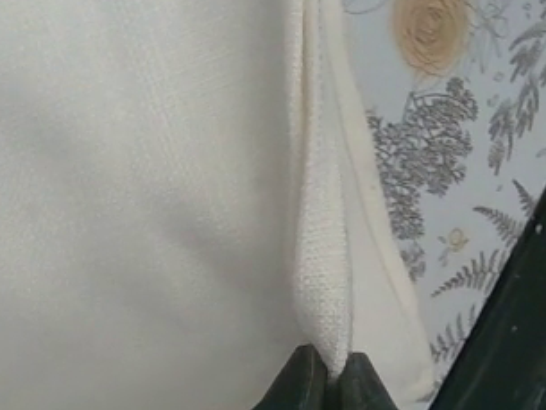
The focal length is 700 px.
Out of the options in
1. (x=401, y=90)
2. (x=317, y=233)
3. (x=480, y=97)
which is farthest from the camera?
(x=480, y=97)

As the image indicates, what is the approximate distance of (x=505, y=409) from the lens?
1.117 ft

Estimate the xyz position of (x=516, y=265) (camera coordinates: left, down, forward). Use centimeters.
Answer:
(-11.8, 2.9, 33.0)

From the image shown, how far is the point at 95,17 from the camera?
201 millimetres

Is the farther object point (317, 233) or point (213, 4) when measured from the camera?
point (213, 4)

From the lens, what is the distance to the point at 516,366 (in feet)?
1.117

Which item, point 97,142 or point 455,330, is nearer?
point 97,142

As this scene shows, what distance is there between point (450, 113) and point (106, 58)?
0.149 meters

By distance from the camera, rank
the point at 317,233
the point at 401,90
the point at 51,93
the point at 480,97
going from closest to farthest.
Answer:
the point at 317,233, the point at 51,93, the point at 401,90, the point at 480,97

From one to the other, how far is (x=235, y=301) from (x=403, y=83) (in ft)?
0.375

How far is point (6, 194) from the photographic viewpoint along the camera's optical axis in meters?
0.199

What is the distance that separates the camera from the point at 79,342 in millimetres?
213

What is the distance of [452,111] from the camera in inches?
11.54

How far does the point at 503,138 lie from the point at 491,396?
126 mm

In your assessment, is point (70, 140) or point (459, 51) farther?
point (459, 51)

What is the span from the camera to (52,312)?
0.684 feet

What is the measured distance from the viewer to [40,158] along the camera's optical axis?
20.1 cm

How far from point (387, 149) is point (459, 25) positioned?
61 millimetres

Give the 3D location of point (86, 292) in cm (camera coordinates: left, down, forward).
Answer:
(5.5, 2.6, 21.2)

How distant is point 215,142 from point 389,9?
4.01 inches

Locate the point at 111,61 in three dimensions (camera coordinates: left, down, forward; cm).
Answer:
(4.4, -3.9, 20.4)

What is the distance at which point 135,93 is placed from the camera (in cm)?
20.6

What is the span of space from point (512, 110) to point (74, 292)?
20.7 centimetres
